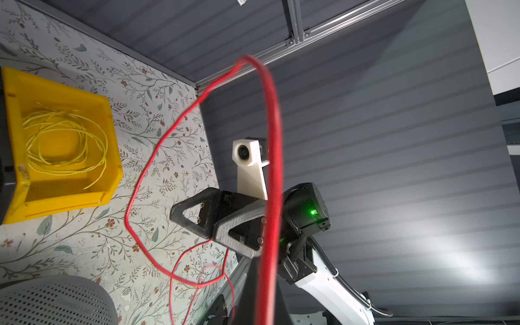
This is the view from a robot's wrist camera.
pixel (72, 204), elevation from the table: 37 millimetres
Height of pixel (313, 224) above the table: 379 millimetres
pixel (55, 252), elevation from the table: 0 millimetres
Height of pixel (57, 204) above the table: 41 millimetres
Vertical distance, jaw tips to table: 371 millimetres
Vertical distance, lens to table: 414 millimetres
